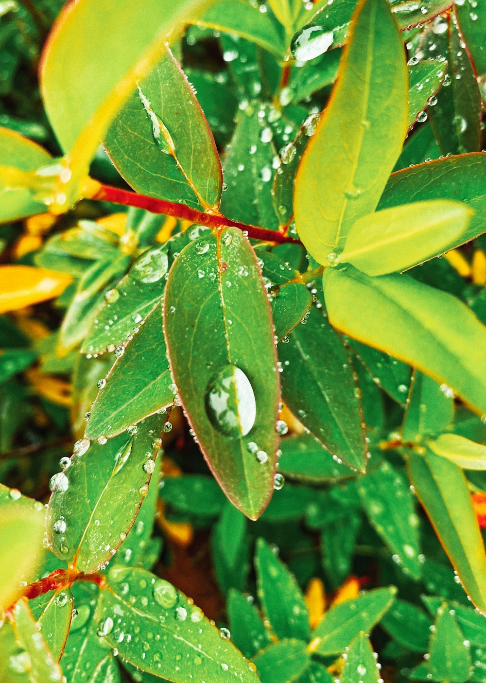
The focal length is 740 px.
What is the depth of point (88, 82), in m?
0.097
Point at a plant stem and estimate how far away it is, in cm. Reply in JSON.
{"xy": [185, 214], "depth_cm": 12.6}
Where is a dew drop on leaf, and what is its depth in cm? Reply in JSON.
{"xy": [231, 402], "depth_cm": 11.8}
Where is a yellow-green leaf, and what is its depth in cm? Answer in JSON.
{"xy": [405, 235], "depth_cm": 10.5}
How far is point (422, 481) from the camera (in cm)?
15.7
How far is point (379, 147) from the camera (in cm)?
11.3
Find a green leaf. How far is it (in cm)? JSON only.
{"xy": [225, 363], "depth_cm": 12.1}
